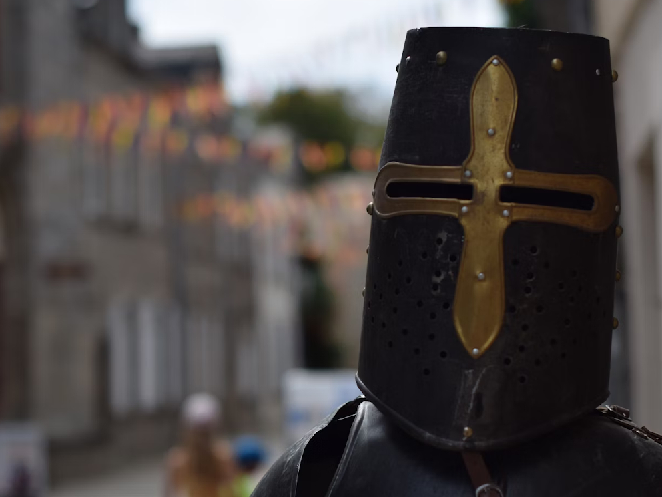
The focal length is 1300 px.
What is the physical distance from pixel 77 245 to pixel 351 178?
2196 cm

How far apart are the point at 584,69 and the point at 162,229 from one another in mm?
21280

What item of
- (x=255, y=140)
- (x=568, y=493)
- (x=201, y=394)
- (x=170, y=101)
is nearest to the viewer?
(x=568, y=493)

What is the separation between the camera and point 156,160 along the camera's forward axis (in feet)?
75.4

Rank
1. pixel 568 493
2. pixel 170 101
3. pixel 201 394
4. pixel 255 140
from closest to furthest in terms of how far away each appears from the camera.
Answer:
pixel 568 493
pixel 170 101
pixel 201 394
pixel 255 140

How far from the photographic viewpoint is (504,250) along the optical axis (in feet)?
7.96

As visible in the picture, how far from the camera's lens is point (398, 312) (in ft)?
8.27

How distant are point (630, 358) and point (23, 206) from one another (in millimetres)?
11233

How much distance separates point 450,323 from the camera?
2445mm

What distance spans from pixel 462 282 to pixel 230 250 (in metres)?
26.9

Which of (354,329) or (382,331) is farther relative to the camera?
(354,329)

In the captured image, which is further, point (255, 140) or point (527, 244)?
point (255, 140)

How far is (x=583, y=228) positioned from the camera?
245cm

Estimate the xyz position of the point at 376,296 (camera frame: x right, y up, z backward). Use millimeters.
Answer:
(91, -96, -2582)

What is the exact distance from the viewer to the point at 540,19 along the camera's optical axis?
10.1 metres

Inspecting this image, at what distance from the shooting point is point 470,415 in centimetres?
241

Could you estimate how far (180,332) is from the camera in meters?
24.5

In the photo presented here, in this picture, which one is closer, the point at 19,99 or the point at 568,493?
the point at 568,493

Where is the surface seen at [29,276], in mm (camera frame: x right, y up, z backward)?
(-4033, -371, -17296)

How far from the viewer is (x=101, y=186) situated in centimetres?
1998

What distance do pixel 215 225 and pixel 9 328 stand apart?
1085 centimetres

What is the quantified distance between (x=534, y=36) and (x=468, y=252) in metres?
0.43

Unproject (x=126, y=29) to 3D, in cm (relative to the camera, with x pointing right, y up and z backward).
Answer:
(-343, 367, -2171)
